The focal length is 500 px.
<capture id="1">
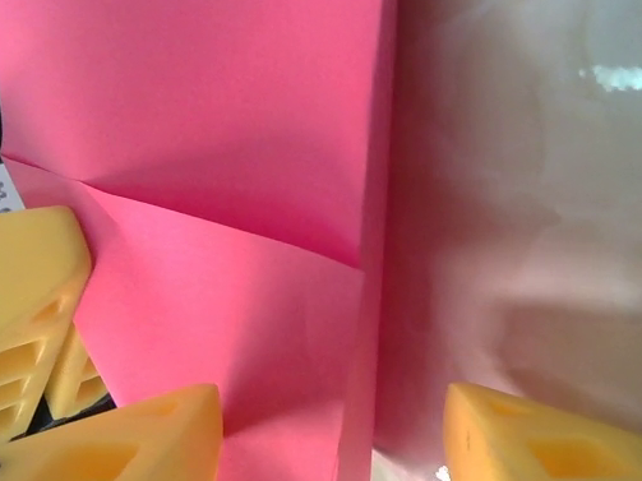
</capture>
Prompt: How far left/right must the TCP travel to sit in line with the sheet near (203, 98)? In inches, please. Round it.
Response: left 1

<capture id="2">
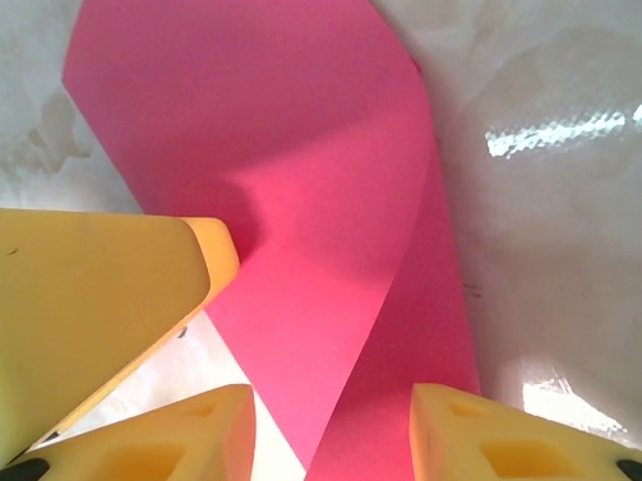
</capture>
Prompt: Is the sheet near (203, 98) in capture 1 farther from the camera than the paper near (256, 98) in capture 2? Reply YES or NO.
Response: NO

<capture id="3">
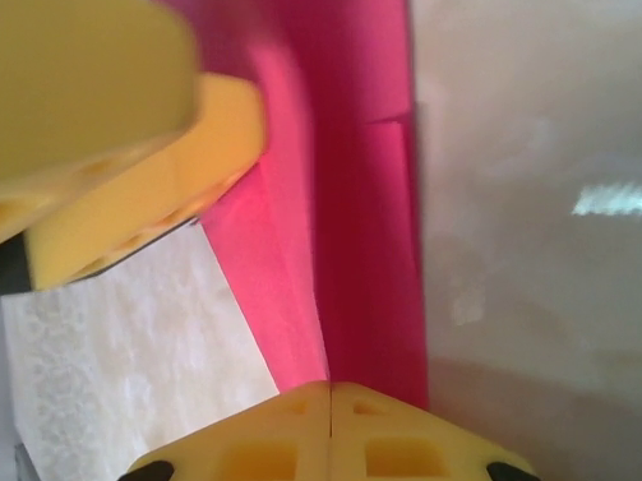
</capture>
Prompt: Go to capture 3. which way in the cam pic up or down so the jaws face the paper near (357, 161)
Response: up

